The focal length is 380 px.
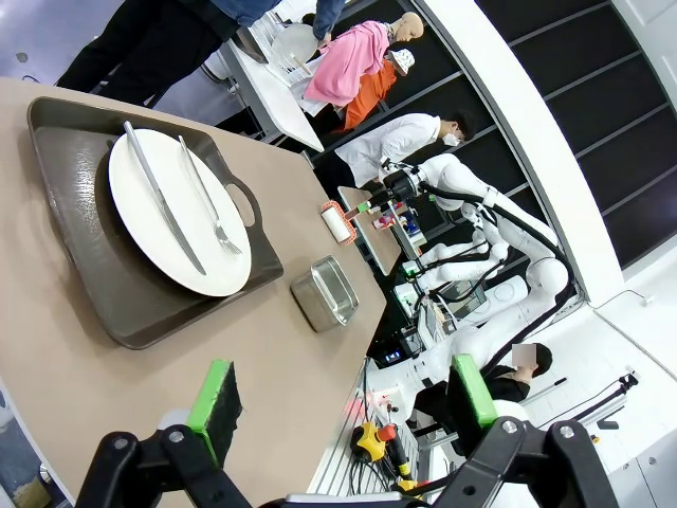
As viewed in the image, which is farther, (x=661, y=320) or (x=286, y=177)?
(x=661, y=320)

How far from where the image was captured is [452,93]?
4.672 metres

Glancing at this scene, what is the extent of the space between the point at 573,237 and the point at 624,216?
2.706ft

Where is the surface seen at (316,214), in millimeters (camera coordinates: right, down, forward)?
(-60, -131, 1095)

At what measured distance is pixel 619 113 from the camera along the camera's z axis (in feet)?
12.324

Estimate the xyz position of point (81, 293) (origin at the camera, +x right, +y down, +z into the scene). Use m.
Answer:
(-0.231, 0.030, 0.294)

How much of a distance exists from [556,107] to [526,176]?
3.341 ft

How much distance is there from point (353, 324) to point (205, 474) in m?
0.829

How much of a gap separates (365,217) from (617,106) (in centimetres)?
401.9

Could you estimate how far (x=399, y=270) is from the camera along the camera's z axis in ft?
8.888

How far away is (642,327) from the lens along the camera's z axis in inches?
122.69

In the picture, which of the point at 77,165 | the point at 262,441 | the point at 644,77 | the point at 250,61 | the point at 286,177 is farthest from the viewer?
the point at 644,77

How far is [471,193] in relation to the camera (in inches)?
41.31

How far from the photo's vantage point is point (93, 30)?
1707 mm

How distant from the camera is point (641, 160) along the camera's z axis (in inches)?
149.39

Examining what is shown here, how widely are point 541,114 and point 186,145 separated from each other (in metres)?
4.803

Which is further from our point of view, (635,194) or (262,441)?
(635,194)

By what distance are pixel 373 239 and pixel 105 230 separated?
2115 mm

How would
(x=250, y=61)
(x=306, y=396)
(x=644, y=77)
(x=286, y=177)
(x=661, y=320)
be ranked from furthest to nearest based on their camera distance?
1. (x=644, y=77)
2. (x=661, y=320)
3. (x=250, y=61)
4. (x=286, y=177)
5. (x=306, y=396)

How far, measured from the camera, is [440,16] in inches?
164.60

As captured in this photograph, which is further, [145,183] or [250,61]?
[250,61]

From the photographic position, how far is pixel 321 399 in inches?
23.16

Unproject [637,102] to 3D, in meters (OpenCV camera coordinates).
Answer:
(3.912, -2.060, 3.617)
